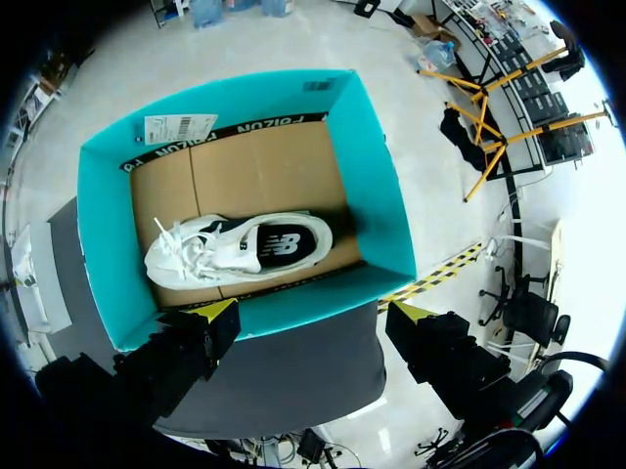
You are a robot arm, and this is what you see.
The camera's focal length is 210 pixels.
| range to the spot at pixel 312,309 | 22 cm |
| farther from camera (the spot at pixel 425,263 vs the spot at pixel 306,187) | The spot at pixel 425,263 |
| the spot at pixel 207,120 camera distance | 24 cm |
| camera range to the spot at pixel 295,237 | 29 cm |
